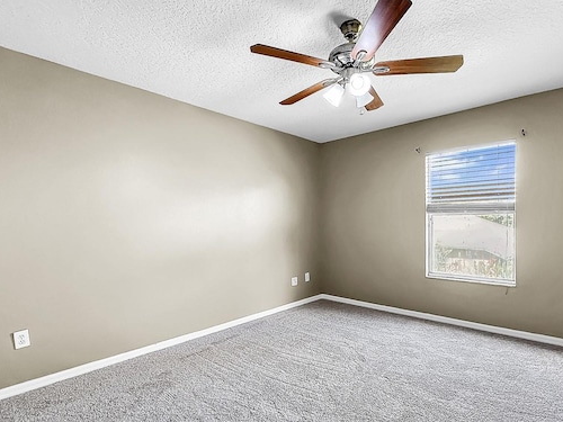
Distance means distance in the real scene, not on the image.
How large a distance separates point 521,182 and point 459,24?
195cm

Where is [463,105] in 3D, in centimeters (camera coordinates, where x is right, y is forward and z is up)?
(198, 335, 115)

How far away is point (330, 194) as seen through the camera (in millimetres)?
4806

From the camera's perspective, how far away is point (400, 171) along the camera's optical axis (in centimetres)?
401

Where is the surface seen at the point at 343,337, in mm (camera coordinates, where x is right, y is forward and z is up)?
(659, 3194, -1319)

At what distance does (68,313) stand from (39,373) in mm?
448

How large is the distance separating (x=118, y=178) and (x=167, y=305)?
1.30 meters

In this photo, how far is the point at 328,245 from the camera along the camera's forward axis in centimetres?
483

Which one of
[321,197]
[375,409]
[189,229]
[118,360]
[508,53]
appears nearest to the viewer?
[375,409]

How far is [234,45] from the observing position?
7.55 feet

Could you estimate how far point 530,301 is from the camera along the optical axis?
2994 mm

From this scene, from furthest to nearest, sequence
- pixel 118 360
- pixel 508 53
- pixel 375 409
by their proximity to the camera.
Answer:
pixel 118 360
pixel 508 53
pixel 375 409

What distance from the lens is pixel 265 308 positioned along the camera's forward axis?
4.07m

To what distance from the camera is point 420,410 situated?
1906 millimetres

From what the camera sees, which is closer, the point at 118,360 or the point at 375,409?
the point at 375,409

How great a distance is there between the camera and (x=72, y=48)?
240 centimetres

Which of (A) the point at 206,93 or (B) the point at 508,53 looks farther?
(A) the point at 206,93

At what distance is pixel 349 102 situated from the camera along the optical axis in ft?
10.8

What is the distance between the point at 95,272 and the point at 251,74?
214cm

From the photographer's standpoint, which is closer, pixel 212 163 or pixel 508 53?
pixel 508 53

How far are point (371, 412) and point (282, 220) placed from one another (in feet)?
9.05

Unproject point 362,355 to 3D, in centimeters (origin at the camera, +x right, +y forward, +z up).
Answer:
(73, 276, -131)

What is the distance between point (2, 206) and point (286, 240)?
2.93 meters
